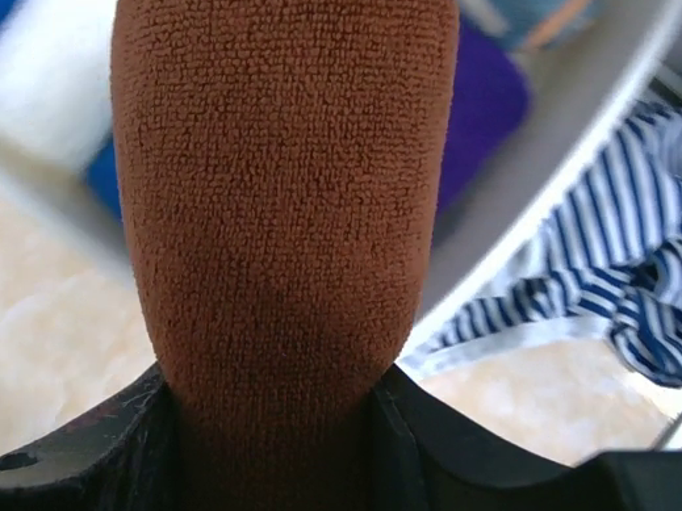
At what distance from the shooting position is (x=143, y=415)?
88 mm

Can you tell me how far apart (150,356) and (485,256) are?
186mm

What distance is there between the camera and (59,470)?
6.5 cm

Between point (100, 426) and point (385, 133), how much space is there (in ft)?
0.207

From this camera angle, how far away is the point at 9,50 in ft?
0.695

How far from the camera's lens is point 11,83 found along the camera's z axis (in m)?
0.211

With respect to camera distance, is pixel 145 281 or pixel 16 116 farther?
pixel 16 116

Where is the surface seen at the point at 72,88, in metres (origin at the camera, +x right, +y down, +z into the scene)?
(-0.106, -0.066, 0.218)

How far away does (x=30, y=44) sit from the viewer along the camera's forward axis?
21.1cm

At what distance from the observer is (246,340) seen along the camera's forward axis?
0.093m

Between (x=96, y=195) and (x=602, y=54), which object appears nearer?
(x=96, y=195)

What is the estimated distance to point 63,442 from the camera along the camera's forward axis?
7.8 centimetres

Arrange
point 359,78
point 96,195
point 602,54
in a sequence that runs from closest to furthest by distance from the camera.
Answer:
point 359,78
point 96,195
point 602,54

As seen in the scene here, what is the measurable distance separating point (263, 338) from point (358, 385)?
0.065 feet

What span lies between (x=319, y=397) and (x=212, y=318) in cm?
2.3

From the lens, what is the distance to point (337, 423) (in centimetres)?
10.1

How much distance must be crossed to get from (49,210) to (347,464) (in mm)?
171

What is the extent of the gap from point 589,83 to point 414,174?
0.668ft

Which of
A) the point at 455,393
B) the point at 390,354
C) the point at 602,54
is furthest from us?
the point at 455,393

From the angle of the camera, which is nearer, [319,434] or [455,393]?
[319,434]

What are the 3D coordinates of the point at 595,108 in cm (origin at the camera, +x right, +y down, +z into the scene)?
(10.7, -6.2, 25.0)

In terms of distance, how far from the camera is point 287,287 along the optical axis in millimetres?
91

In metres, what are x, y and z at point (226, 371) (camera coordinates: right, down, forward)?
(-0.020, 0.020, 0.095)
